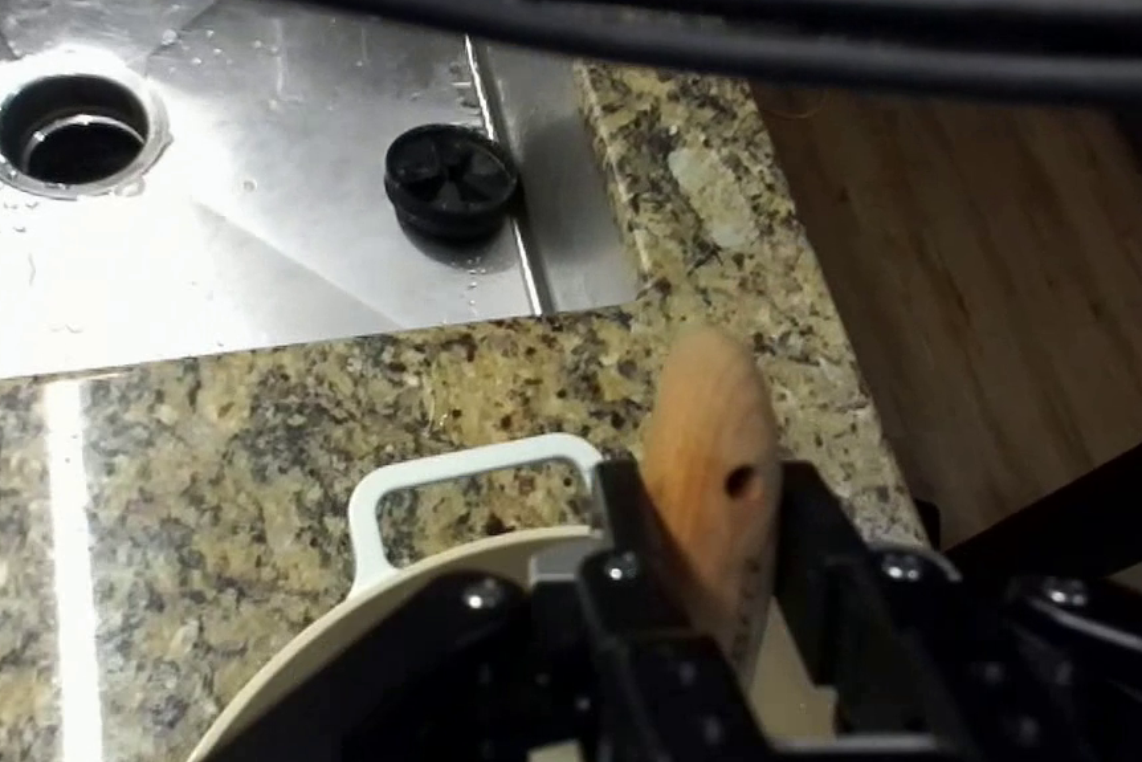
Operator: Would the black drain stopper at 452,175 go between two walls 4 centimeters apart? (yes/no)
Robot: no
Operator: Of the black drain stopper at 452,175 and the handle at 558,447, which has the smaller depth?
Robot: the handle
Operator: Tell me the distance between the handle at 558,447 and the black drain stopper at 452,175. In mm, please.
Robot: 363 millimeters
